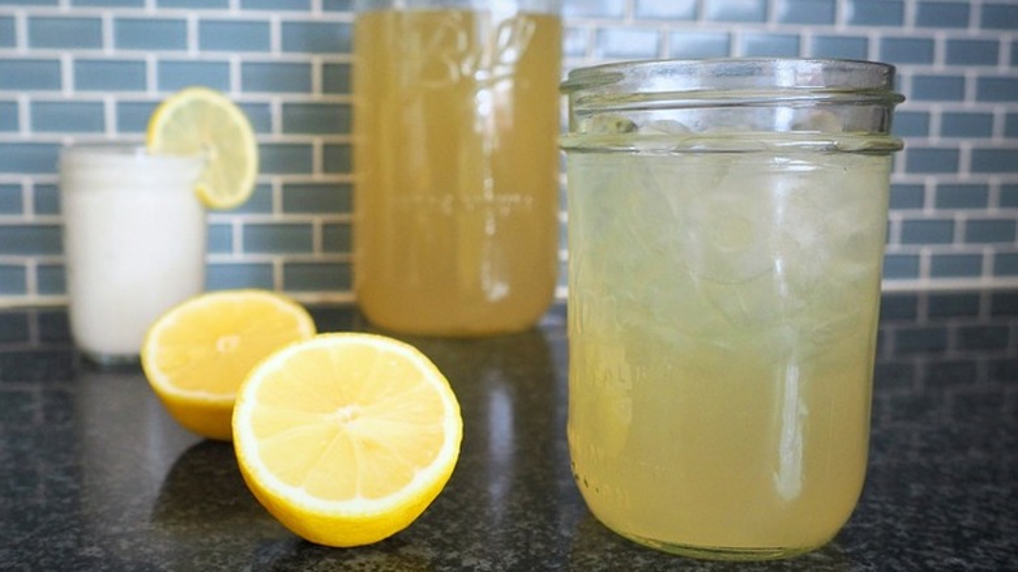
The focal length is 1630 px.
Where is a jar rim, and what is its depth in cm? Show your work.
Position in the image: (732, 76)
Endpoints: (560, 86), (894, 73)
Size in pixels = √((894 − 560)² + (86 − 73)²) = 334 px
True size ≈ 8.2 cm
Distance from the camera = focal length × true size / size in pixels = 1630 × 8.2 / 334 = 40.0 cm
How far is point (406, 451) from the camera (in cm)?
42.3
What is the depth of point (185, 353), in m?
0.530
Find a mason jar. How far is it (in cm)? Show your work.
Position in the image: (723, 298)
Endpoints: (711, 556), (735, 59)
Size in pixels = √((735 − 711)² + (556 − 59)²) = 498 px
True size ≈ 12.6 cm
Distance from the camera = focal length × true size / size in pixels = 1630 × 12.6 / 498 = 41.2 cm
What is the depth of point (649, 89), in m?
0.408
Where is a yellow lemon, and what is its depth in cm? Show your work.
Position in the image: (346, 435)
Endpoints: (234, 443), (461, 430)
Size in pixels = √((461 − 234)² + (443 − 430)²) = 227 px
True size ≈ 5.9 cm
Distance from the camera = focal length × true size / size in pixels = 1630 × 5.9 / 227 = 42.4 cm
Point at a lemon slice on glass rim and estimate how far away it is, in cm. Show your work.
Position in the image: (209, 141)
Endpoints: (171, 95), (249, 196)
Size in pixels = √((249 − 171)² + (196 − 95)²) = 128 px
True size ≈ 5.2 cm
Distance from the camera = focal length × true size / size in pixels = 1630 × 5.2 / 128 = 66.2 cm
